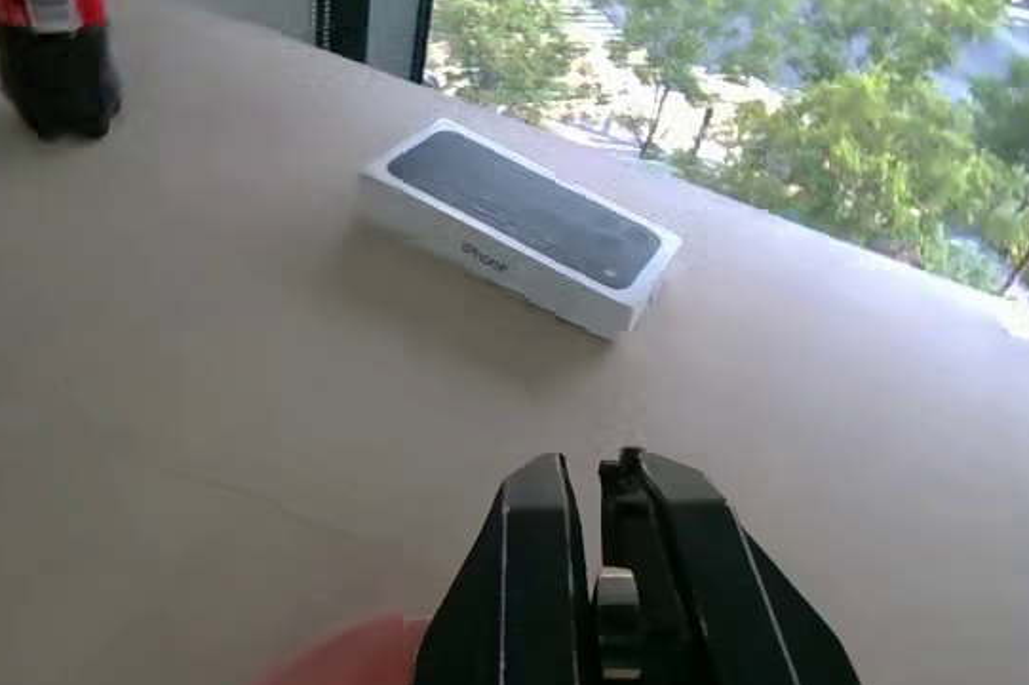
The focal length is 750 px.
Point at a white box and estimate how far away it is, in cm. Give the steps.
Pixel: (472, 202)
Opposite edges: (380, 156), (652, 292)
Size in pixels = sqrt((652 - 380)^2 + (292 - 156)^2) = 304 px
True size: about 18.4 cm
Depth = focal length * true size / size in pixels = 750 * 18.4 / 304 = 45.4 cm
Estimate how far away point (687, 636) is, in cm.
6.5
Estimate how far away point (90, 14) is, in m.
0.40
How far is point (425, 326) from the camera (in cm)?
40.8
